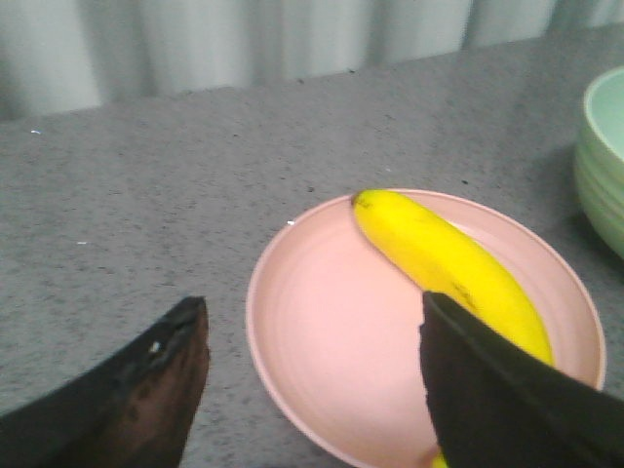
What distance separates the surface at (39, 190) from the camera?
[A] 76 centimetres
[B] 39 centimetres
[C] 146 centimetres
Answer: B
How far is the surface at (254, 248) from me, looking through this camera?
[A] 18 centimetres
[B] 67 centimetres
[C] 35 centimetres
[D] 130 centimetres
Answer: C
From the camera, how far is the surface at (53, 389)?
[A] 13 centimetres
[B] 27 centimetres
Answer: B
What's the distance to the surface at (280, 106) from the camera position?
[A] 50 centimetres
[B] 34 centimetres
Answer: A
